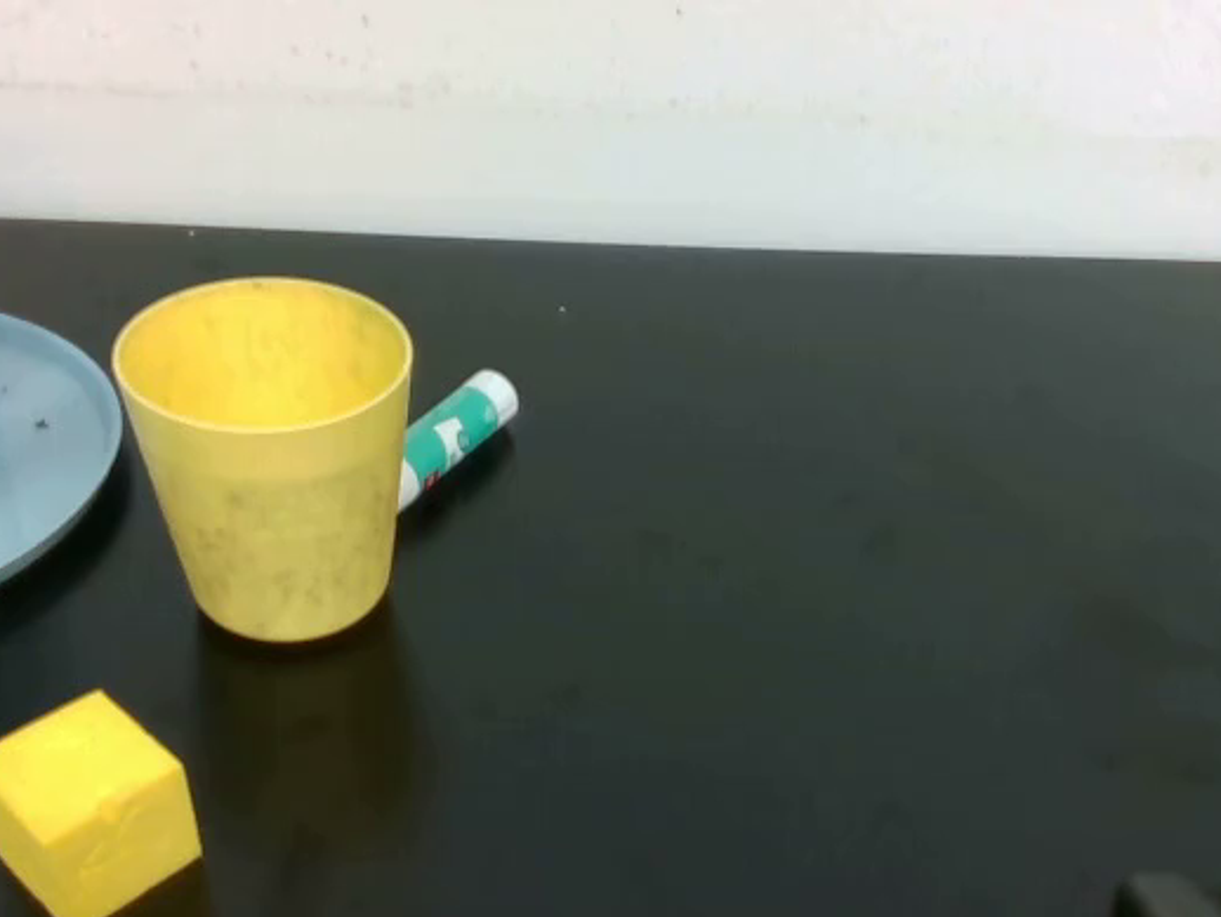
Please tell me how long the cup at <267, 456> is. 102 mm
Which sits in front relative to the camera, the small green-and-white tube at <456, 434> or the yellow cube at <86, 809>? the yellow cube
Grasp planning: width of the cup at <267, 456>? 65 mm
If you stretched a string from the small green-and-white tube at <456, 434> straight to the yellow cube at <86, 809>, how long would it be? 193 mm
